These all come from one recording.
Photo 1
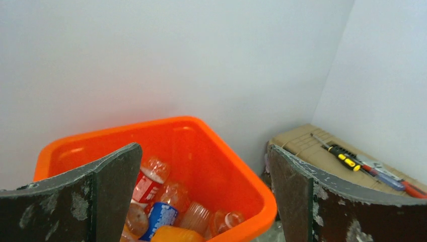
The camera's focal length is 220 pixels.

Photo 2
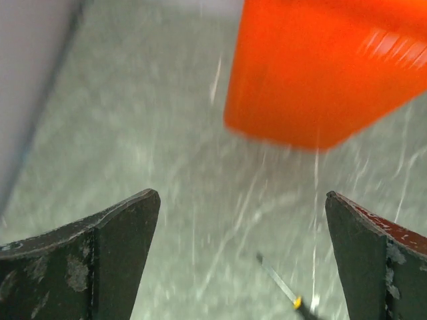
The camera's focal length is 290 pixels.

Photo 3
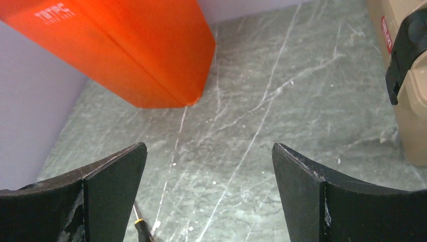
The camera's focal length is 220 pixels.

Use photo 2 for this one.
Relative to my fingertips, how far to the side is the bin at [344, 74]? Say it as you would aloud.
Right: eleven centimetres

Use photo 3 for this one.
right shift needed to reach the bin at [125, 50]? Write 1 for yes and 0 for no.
0

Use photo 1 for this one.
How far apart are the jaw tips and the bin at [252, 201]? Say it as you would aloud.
Twenty-two centimetres

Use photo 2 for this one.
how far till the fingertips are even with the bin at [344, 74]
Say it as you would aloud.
Twenty-two centimetres

